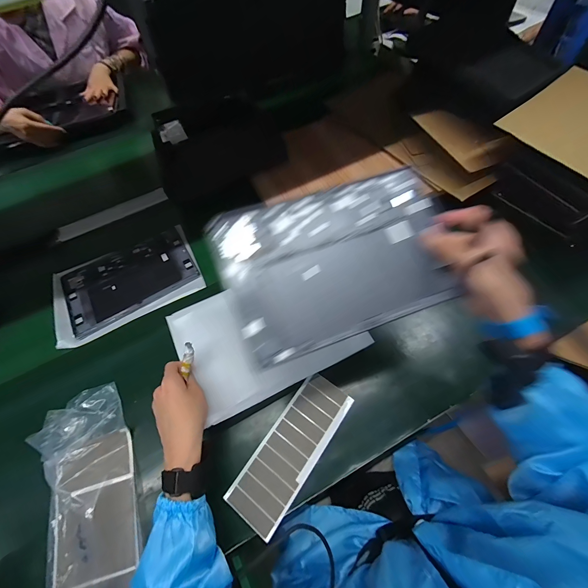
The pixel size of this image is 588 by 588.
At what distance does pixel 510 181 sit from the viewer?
562 mm

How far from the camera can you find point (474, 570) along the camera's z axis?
0.801 ft

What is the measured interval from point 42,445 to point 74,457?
0.052 meters

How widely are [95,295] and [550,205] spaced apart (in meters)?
0.893

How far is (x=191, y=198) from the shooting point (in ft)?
2.542

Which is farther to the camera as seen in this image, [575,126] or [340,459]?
[575,126]

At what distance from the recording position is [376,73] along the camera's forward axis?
100.4cm

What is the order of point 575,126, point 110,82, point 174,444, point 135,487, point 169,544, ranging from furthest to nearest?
1. point 110,82
2. point 575,126
3. point 135,487
4. point 174,444
5. point 169,544

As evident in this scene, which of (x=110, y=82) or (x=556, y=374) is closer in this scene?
(x=556, y=374)

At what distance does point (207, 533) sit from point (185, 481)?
0.063 metres

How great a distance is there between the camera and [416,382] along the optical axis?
0.453 m

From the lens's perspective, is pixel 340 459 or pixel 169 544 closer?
pixel 169 544

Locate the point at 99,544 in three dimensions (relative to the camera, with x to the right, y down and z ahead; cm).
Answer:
(-24.6, 31.6, 35.2)

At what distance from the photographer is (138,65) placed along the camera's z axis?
42.23 inches

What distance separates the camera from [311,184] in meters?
0.638

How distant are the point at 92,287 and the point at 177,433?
1.318 feet

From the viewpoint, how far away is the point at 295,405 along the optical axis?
445 millimetres

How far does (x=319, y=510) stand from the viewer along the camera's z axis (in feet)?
1.639

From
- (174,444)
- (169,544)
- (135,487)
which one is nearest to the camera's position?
(169,544)

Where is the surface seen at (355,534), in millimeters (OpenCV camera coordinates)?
(100, 391, 459)

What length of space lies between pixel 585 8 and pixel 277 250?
836 millimetres

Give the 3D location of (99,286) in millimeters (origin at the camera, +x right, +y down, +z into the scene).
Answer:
(-403, -18, 576)

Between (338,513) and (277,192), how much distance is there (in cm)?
63.8
